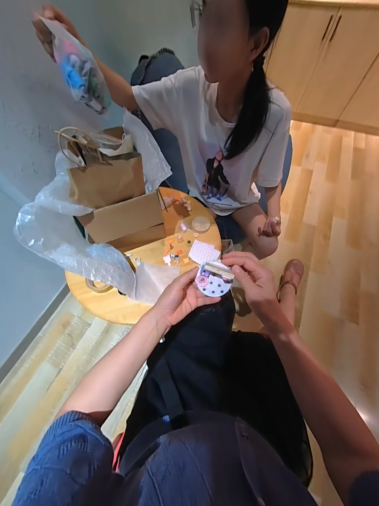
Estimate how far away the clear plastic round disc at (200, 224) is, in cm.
71.5
